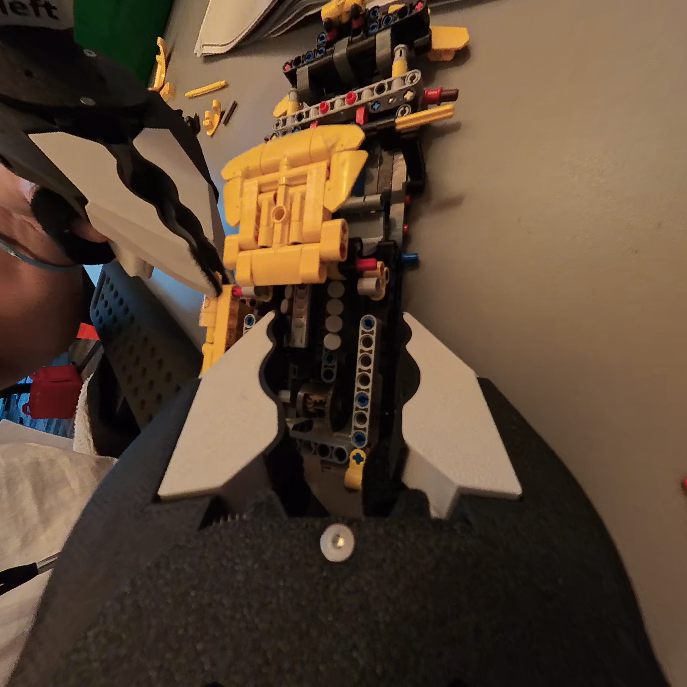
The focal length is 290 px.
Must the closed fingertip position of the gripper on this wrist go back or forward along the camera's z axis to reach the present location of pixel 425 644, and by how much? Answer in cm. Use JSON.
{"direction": "back", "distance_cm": 11.3}

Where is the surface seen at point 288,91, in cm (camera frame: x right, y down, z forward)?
(-4.5, -20.4, 23.3)

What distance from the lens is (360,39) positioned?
0.150 meters

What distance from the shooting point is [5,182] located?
0.543 ft

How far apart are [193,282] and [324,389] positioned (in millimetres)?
86

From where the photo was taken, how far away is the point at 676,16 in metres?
0.106

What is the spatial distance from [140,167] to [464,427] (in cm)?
20.3

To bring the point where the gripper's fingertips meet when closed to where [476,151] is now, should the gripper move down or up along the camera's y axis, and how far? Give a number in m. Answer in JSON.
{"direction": "up", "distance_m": 0.080}

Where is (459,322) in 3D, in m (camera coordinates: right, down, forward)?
(0.056, -0.010, 0.140)

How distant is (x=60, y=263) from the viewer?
23.5cm

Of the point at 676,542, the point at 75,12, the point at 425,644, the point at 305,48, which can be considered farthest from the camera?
the point at 75,12

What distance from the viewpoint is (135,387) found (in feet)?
0.949

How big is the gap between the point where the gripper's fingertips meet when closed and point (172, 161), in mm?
128

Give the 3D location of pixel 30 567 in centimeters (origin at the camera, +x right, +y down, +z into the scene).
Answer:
(-21.8, 15.6, 20.1)

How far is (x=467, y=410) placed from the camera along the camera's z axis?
0.080 meters

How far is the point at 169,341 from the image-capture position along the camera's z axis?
271 millimetres

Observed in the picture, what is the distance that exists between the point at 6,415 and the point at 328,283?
509.9 centimetres

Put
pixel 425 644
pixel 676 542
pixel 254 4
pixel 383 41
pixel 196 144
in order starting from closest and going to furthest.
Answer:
pixel 425 644 → pixel 676 542 → pixel 383 41 → pixel 196 144 → pixel 254 4

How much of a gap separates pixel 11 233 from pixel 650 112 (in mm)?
371

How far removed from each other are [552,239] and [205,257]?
0.163 meters

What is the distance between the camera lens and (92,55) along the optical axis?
0.161 metres

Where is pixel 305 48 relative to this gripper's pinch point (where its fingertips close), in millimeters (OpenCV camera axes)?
(-29, -215, 73)

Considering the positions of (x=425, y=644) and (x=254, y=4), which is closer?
(x=425, y=644)

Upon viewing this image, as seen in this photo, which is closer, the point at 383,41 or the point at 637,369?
the point at 637,369

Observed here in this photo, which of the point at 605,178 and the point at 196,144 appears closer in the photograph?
the point at 605,178

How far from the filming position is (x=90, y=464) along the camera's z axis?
0.295m

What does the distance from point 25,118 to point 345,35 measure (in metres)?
0.167
